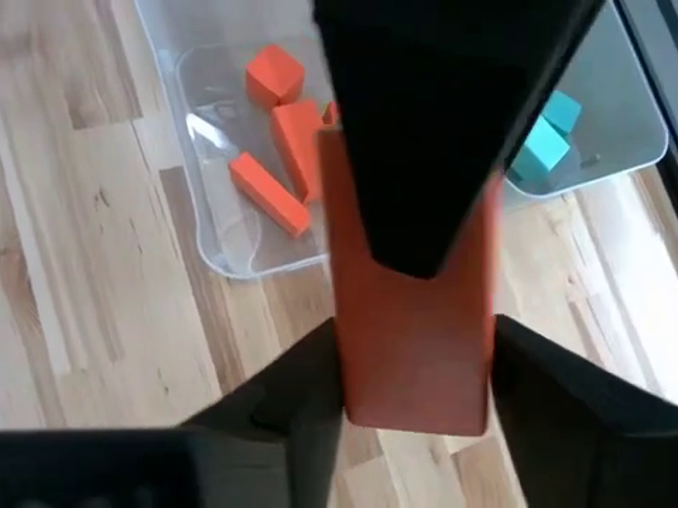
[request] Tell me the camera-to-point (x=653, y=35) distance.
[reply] about 156.9 centimeters
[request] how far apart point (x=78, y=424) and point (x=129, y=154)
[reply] about 17.4 centimeters
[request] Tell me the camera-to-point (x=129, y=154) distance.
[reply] about 32.2 centimeters
